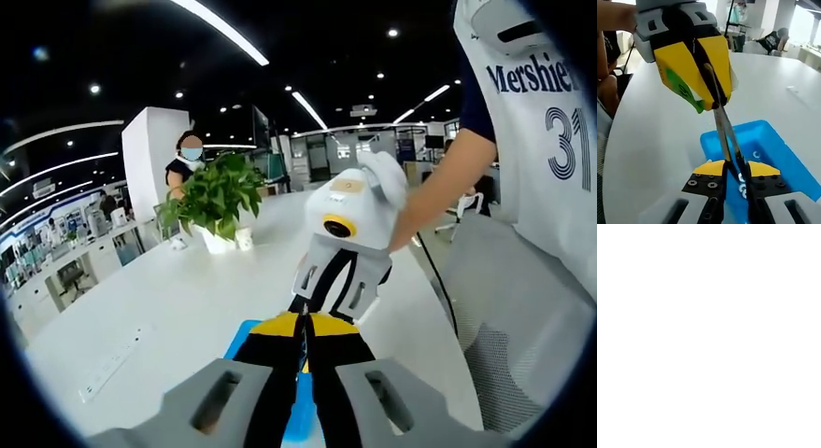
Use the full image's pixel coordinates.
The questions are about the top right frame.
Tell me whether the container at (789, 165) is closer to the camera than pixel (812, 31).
Yes
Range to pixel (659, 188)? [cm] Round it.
Roughly 17cm
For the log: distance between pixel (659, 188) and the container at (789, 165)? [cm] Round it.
Roughly 21cm
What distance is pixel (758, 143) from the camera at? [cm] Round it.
Roughly 23cm
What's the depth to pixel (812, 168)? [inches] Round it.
Roughly 7in
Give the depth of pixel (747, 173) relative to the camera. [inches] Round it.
Roughly 3in
